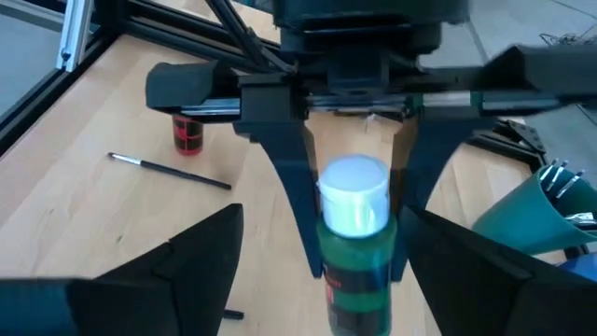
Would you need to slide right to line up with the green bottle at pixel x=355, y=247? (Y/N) Y
